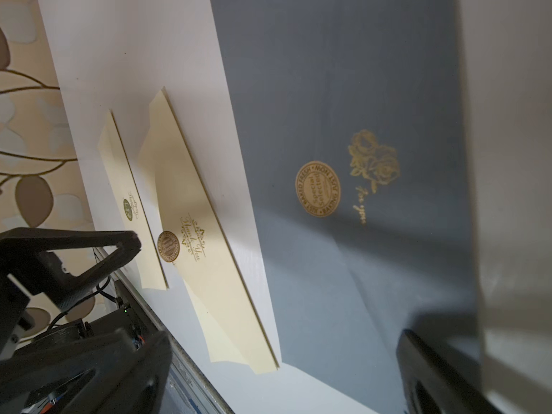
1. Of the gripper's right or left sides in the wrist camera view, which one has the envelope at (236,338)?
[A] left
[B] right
A
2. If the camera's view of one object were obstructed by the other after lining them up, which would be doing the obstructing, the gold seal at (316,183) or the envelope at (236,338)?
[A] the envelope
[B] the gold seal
B
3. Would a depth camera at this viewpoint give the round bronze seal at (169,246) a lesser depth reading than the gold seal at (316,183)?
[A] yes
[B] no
B
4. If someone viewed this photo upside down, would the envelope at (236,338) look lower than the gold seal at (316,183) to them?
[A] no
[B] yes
A
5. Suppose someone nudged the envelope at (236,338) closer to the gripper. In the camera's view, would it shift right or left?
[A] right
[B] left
A
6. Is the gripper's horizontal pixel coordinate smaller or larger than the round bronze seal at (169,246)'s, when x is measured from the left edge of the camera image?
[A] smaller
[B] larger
B
